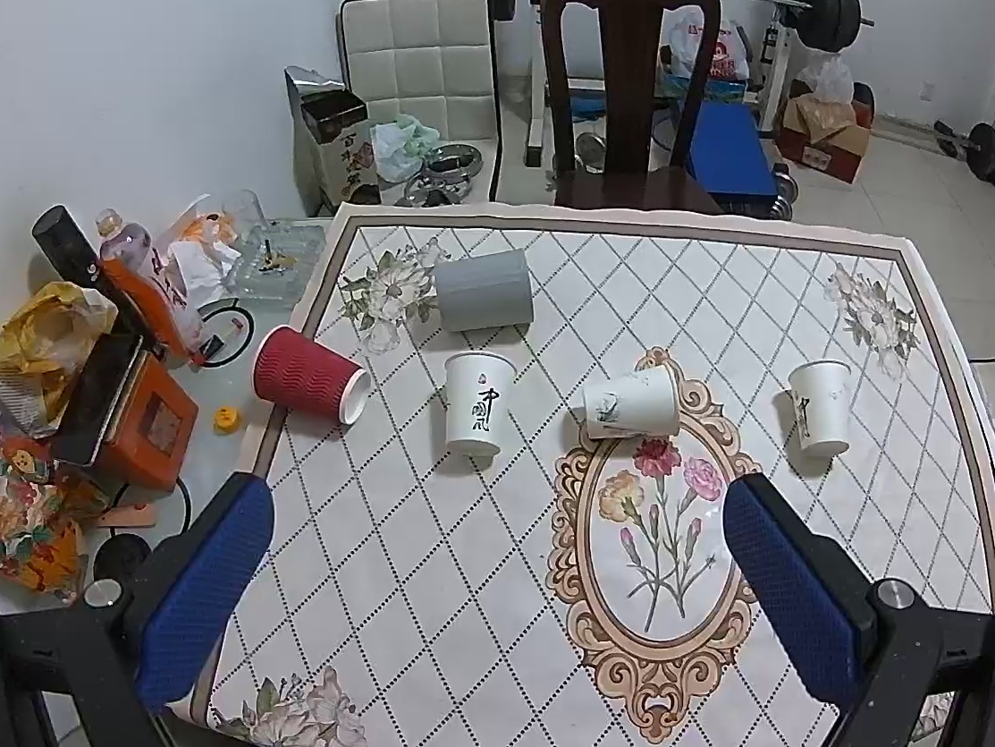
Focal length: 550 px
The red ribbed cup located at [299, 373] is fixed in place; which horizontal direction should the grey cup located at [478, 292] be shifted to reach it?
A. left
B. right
A
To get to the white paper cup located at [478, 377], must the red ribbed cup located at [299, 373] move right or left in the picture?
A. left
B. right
B
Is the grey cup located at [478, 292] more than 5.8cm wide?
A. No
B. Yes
B
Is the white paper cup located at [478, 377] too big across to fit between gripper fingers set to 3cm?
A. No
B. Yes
B
